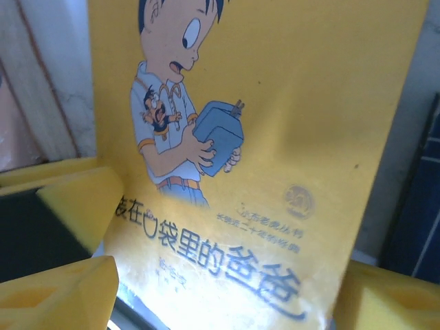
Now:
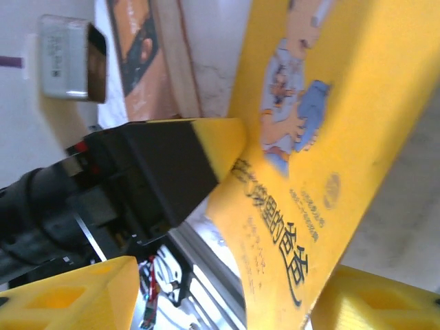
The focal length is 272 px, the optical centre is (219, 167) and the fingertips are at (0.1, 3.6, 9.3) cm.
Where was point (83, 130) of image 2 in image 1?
out of view
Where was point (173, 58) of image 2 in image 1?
[25, 87]
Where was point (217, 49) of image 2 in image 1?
[80, 75]
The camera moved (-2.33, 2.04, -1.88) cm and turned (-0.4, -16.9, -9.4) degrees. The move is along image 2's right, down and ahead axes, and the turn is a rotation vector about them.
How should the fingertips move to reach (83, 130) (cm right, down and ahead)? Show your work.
Match in image 1: out of view, so can't triangulate
Depth ≈ 17.4 cm
Right of the camera = (x - centre x) * depth / focal length = (83 - 219) * 17.4 / 272 = -8.7 cm
Down from the camera = (y - centre y) * depth / focal length = (130 - 167) * 17.4 / 272 = -2.4 cm
From the fingertips = (right, down, depth) - fingertips = (-8.7, -2.4, 17.4) - (0.1, 3.6, 9.3) = (-8.8, -6.0, 8.1) cm
If I closed now, would that point be between the fingertips? no
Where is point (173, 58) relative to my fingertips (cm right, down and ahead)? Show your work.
Match in image 1: (25, 87)
Lens distortion: small
Without the rotation = (25, 87) rotated by (0.4, 16.9, 9.4) degrees = (140, 75)
Disparity in x = 140 - 173 = -33 px
Pixels from centre = 140 - 219 = -79 px
Depth = (focal length * move right - pixels from centre * move ahead) / disparity = (272 * (-2.33) - (-79) * (-1.88)) / (-33) = (-633.76 - 148.52) / (-33) = -782.28 / (-33) = 23.7 cm
Right of the camera = (x - centre x) * depth / focal length = (173 - 219) * 23.7 / 272 = -4.0 cm
Down from the camera = (y - centre y) * depth / focal length = (58 - 167) * 23.7 / 272 = -9.5 cm
From the fingertips = (right, down, depth) - fingertips = (-4.0, -9.5, 23.7) - (0.1, 3.6, 9.3) = (-4.1, -13.1, 14.4) cm
If I closed now, would that point be between the fingertips? no
